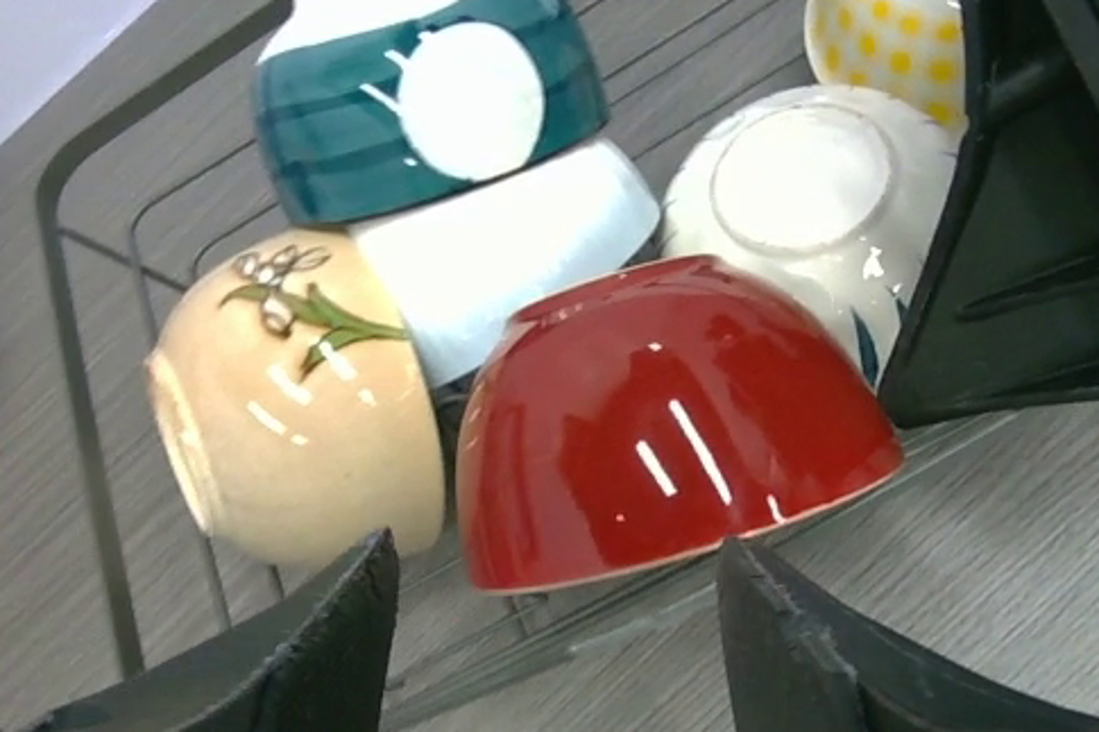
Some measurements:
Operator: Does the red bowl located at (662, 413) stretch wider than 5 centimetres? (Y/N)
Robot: Y
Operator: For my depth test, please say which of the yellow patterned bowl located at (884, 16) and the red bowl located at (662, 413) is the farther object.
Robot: The yellow patterned bowl is farther.
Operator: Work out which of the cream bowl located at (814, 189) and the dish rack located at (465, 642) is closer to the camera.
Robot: Closer: the cream bowl
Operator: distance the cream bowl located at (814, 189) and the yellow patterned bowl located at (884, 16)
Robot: That's roughly 7.2 centimetres.
